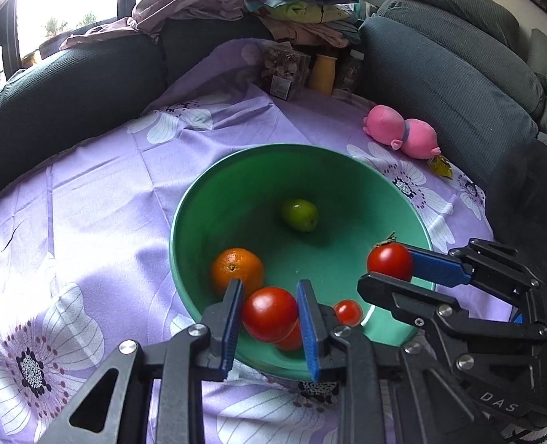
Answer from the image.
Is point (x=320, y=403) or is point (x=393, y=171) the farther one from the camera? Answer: I think point (x=393, y=171).
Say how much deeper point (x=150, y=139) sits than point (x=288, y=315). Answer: Just about 222 millimeters.
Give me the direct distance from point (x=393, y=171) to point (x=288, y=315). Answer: Around 368 millimeters.
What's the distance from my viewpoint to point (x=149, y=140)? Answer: Roughly 325 millimeters from the viewpoint.
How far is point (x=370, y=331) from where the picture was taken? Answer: Somewhere near 169 millimeters.
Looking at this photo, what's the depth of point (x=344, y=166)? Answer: I'd estimate 226 millimeters.
